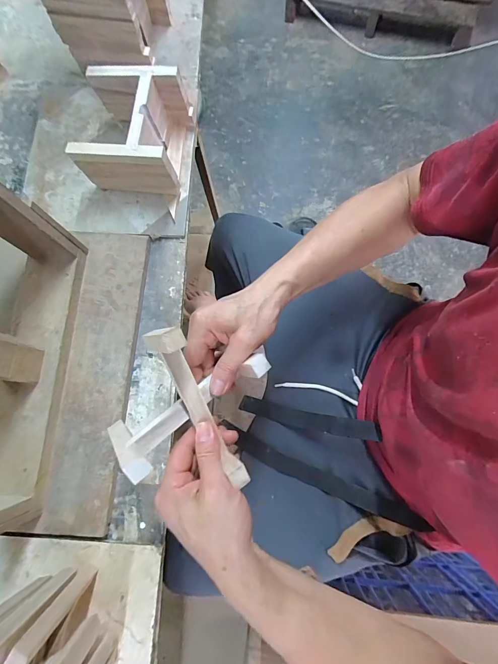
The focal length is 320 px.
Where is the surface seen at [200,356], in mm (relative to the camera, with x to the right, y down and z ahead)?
(-51, 26, 337)

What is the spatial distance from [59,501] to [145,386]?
7.59 inches

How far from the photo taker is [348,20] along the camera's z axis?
52.84 inches

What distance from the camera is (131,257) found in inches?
20.83

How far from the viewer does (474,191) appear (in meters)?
0.28

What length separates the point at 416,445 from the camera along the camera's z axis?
315mm

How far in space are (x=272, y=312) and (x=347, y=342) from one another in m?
0.21

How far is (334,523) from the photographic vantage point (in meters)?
0.45

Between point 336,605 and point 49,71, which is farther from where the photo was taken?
point 49,71

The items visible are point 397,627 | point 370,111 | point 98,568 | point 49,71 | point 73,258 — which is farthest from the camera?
point 370,111

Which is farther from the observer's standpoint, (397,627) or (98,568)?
(98,568)

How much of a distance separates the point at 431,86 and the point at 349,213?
1365 millimetres

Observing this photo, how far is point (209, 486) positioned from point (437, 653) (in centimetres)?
25.1

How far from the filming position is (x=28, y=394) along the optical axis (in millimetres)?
460

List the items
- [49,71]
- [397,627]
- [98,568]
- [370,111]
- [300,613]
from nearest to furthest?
[300,613]
[397,627]
[98,568]
[49,71]
[370,111]

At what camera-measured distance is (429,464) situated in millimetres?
279

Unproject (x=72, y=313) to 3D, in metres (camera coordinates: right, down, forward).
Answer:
(-0.275, -0.029, 0.499)

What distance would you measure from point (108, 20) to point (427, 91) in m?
1.29

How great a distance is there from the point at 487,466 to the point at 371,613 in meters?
0.20

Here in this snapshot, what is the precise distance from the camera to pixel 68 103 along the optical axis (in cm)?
59.9

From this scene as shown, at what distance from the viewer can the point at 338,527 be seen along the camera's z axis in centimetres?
44.3

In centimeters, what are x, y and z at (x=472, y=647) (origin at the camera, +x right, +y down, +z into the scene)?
(38.4, 54.4, 55.2)
